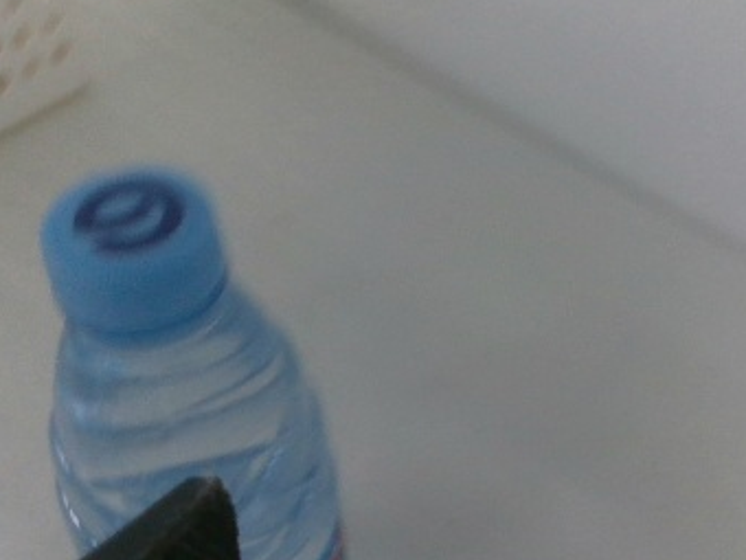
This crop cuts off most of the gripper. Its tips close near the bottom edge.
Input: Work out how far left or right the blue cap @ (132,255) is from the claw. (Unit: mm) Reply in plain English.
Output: The sideways correction needed to align the end effector with the blue cap @ (132,255) is 76 mm to the left.
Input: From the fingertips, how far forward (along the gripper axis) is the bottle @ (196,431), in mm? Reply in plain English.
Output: The remaining forward travel before the fingers are even with the bottle @ (196,431) is 98 mm.
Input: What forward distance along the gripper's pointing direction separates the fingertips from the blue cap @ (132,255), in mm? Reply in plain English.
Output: In the gripper's forward direction, the gap from the tips to the blue cap @ (132,255) measures 84 mm.
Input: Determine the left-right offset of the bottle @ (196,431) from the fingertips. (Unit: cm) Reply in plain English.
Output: The left/right gap between the gripper fingers and the bottle @ (196,431) measures 7.2 cm to the left.
